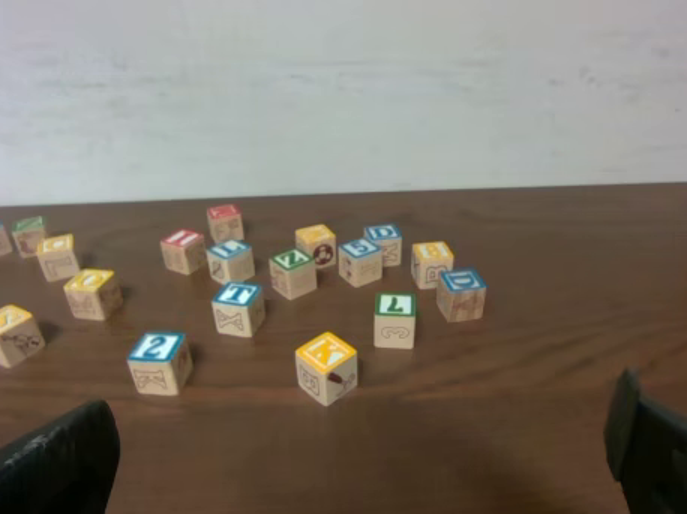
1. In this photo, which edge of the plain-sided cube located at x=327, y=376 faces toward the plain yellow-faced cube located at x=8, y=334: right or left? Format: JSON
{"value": "left"}
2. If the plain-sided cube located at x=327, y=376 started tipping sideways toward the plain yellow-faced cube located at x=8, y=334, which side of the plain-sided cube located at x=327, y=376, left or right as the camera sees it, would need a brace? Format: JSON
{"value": "left"}
